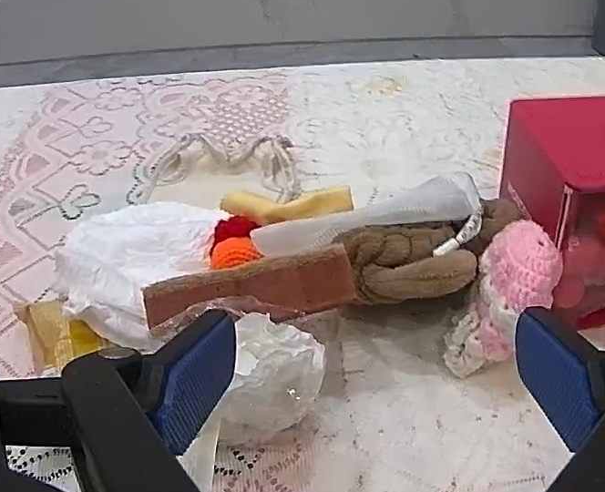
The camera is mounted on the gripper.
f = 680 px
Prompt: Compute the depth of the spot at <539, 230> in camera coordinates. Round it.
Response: about 33 cm

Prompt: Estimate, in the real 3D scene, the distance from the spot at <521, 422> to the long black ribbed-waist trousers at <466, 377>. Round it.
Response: not visible

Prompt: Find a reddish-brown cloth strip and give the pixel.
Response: <264, 285>

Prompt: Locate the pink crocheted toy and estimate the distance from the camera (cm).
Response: <515, 281>, 33 cm

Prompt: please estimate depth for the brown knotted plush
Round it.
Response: about 37 cm

